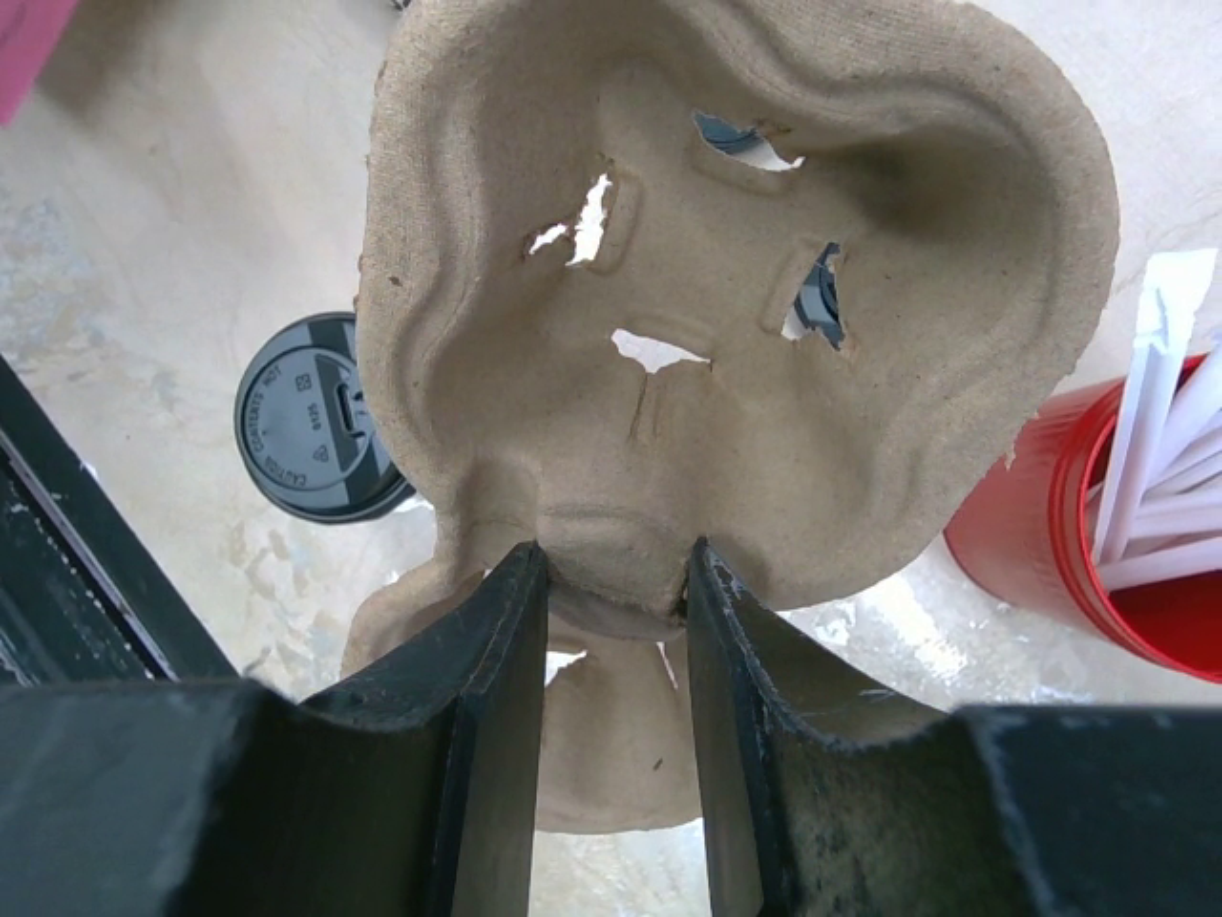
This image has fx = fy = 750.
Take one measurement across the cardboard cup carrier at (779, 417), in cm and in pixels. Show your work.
Physical size ≈ 10.4 cm
Edges: (367, 402), (1020, 426)
Size in the image = √((1020 − 367)² + (426 − 402)²) = 653 px
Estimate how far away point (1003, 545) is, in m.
0.305
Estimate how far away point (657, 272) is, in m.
0.147
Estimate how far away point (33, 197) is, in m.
0.458
